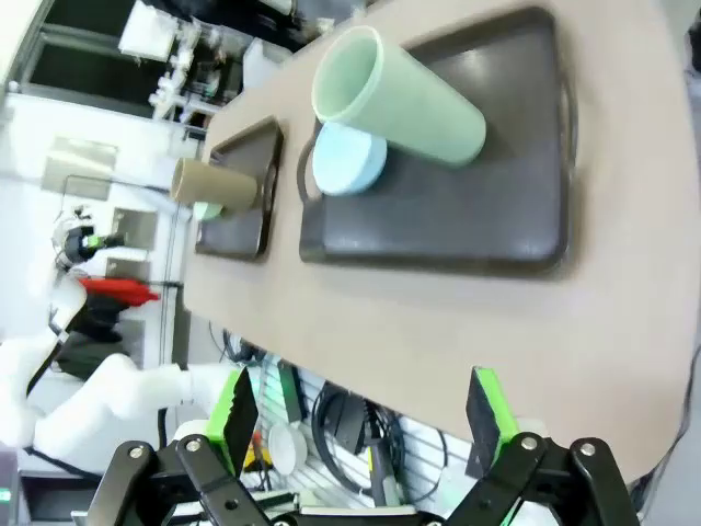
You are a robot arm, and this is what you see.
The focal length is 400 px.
Q: Can you tell me which is farther away, point (91, 49) or point (173, 396)?
A: point (91, 49)
Q: Say which is nearer to the lens: point (560, 59) or point (665, 187).
A: point (665, 187)
Q: How far away does point (81, 32) sit from the point where this was shot?
A: 281.5 cm
